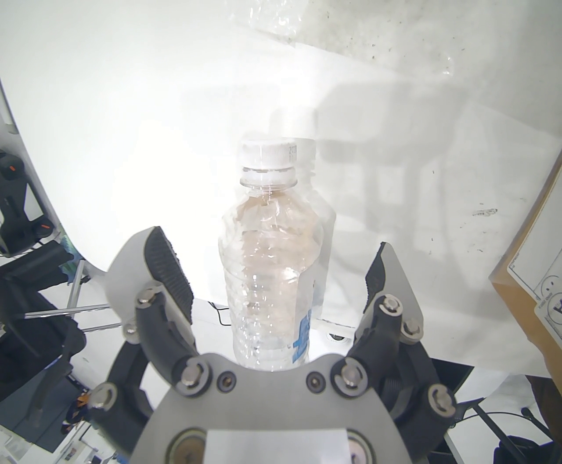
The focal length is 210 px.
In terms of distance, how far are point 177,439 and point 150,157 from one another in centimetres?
18.4

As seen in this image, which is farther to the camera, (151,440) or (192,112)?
(192,112)

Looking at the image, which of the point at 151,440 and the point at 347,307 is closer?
the point at 151,440

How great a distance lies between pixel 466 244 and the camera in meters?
0.132

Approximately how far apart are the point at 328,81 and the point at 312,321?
7.84 inches

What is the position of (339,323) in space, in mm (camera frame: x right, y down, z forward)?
(63, 86, 202)

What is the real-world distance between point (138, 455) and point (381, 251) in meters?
0.127

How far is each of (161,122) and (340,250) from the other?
0.165 metres

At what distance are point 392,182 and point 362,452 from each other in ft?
0.420

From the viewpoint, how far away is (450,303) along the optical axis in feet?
0.513

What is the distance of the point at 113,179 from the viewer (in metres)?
0.195

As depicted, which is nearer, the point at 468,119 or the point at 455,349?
the point at 468,119

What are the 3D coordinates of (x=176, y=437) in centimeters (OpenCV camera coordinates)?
(-2.7, 5.6, 5.3)

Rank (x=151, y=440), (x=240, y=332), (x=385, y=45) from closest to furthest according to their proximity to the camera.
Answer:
(x=151, y=440)
(x=385, y=45)
(x=240, y=332)

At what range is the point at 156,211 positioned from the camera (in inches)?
7.83

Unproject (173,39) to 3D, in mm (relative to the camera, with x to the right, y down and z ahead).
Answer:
(-63, -121, 121)

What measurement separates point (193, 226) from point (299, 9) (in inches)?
6.63

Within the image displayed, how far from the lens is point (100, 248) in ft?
0.852

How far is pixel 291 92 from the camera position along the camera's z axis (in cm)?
11.9

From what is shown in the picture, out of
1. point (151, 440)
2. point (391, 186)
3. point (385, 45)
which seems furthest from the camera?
point (391, 186)

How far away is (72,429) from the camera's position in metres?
2.491

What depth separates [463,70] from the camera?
92 mm

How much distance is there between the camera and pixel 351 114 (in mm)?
116
